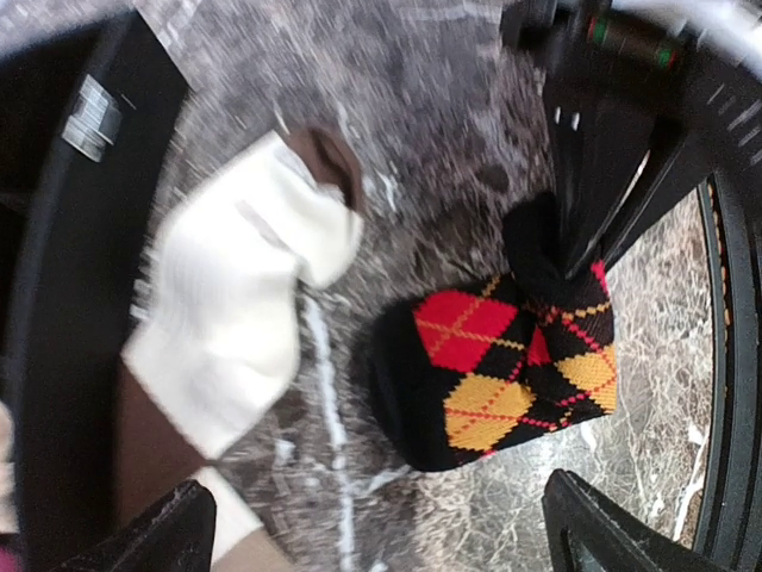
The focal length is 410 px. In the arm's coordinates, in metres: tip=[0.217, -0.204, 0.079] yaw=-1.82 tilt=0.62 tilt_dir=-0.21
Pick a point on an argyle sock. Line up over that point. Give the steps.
Argyle sock: at (485, 366)
Going straight down, the gripper lands at: (384, 448)
Offset right in the picture ≈ 0.042 m
Offset up in the picture ≈ 0.034 m
Picture right, in the arm's axes = (cos(yaw), sin(yaw)) = (cos(-1.82), sin(-1.82)) = (-0.247, -0.969)
Picture up, in the arm's axes = (-sin(yaw), cos(yaw)) = (0.969, -0.247)
Move = offset right * picture right + offset up * picture up = 0.042 * (-0.247, -0.969) + 0.034 * (0.969, -0.247) = (0.023, -0.049) m
Target = tip + move = (0.217, -0.204) + (0.023, -0.049) = (0.240, -0.253) m
Distance to move = sqrt(0.023^2 + (-0.049)^2) = 0.054 m
Lined up already (within 0.02 m)? 0.054 >= 0.02, so no
